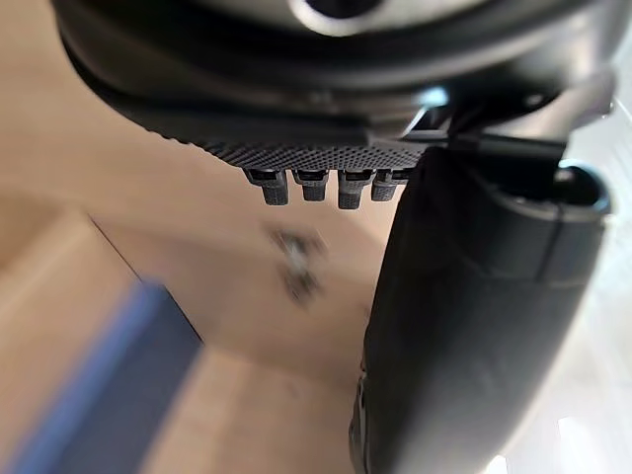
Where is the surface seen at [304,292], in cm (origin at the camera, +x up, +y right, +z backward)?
(-4.9, -2.9, -34.8)

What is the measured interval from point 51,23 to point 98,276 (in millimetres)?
264

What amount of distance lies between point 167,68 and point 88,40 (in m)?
0.011

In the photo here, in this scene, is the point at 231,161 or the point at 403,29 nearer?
the point at 403,29

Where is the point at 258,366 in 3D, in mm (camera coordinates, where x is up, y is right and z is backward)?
(-234, -144, -596)

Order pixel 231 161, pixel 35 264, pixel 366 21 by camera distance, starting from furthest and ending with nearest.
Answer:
pixel 35 264 > pixel 231 161 > pixel 366 21

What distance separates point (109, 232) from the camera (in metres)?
0.377

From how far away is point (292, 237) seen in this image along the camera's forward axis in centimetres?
29.2

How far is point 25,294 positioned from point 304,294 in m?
0.282

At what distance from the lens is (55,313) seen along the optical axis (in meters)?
0.327

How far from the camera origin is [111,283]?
389 millimetres

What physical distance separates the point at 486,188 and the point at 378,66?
2.2cm

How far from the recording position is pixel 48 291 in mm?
316

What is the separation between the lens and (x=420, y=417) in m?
0.057

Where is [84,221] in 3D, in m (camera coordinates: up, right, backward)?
(0.034, -0.287, -0.346)

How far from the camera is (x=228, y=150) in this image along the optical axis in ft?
0.261

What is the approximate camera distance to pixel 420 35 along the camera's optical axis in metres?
0.038

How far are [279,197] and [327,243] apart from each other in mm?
125

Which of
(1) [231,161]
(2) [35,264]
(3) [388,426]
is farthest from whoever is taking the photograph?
(2) [35,264]

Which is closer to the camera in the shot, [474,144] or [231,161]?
[474,144]

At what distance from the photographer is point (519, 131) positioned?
44 mm

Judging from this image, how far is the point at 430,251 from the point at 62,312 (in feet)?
1.427

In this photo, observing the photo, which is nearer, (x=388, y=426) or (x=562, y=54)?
(x=562, y=54)
